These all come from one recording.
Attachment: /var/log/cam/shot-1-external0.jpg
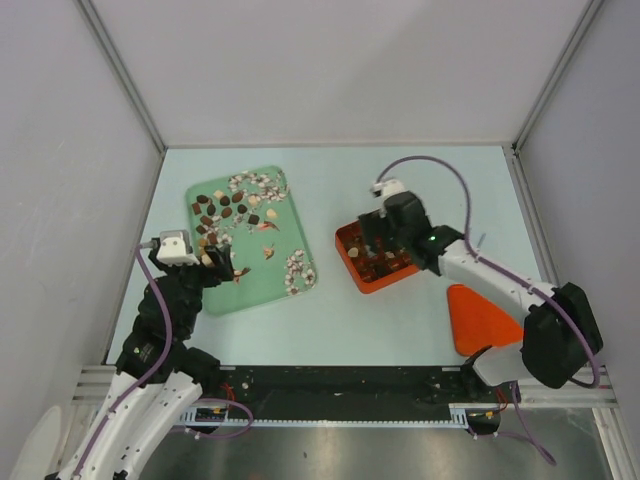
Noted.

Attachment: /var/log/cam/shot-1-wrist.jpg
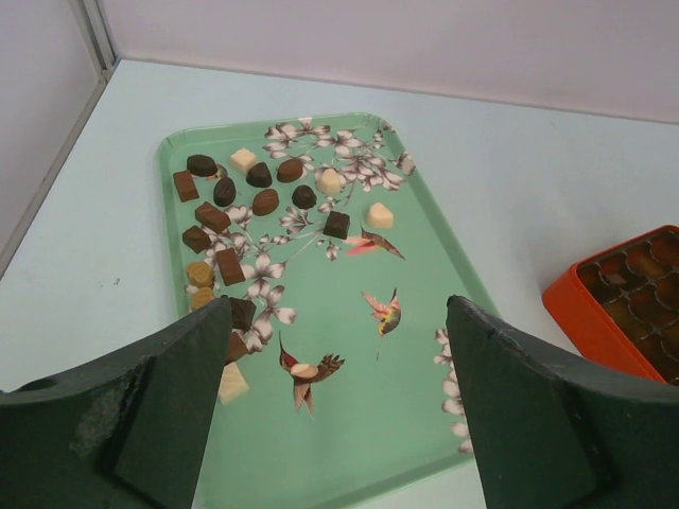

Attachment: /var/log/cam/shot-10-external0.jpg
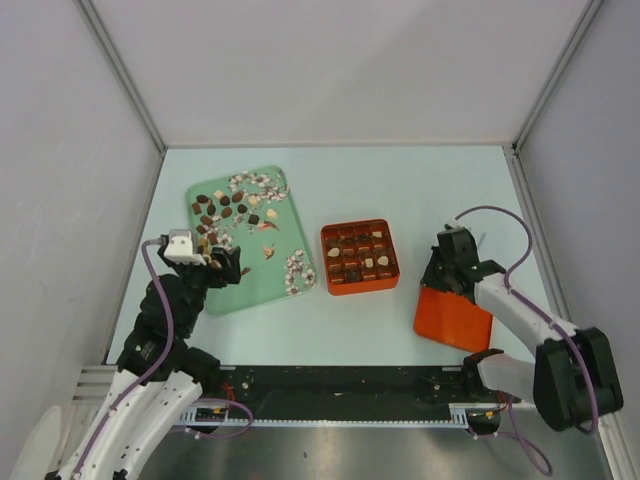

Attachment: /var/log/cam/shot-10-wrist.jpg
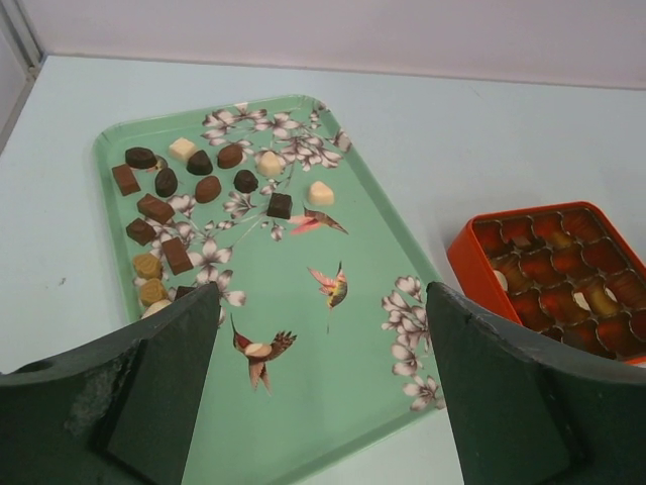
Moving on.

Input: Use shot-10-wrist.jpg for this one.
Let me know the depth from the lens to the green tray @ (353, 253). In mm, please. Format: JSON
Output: {"value_mm": 445}
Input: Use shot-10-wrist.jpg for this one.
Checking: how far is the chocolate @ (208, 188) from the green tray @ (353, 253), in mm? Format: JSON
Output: {"value_mm": 182}
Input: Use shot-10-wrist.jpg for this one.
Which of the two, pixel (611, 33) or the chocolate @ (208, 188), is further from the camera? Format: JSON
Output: {"value": "pixel (611, 33)"}
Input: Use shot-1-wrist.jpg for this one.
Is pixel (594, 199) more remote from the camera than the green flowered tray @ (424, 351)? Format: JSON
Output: {"value": true}
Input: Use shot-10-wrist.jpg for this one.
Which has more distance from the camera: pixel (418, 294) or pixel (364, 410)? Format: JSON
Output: {"value": "pixel (418, 294)"}
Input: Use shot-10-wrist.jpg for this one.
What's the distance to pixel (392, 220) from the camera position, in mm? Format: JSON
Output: {"value_mm": 475}
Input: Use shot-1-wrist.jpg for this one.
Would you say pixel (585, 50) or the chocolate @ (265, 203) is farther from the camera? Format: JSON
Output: {"value": "pixel (585, 50)"}
